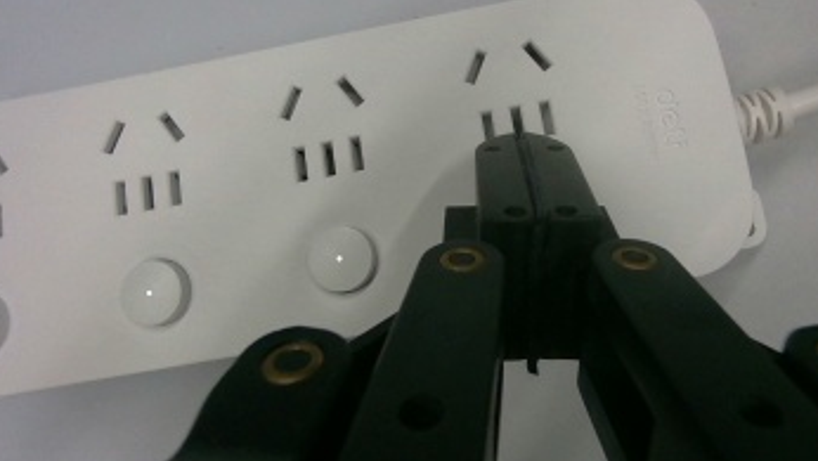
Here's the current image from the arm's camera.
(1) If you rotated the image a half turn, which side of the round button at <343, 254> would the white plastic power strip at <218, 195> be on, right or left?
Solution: Right.
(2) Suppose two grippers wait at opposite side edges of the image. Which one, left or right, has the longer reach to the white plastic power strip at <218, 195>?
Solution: Right.
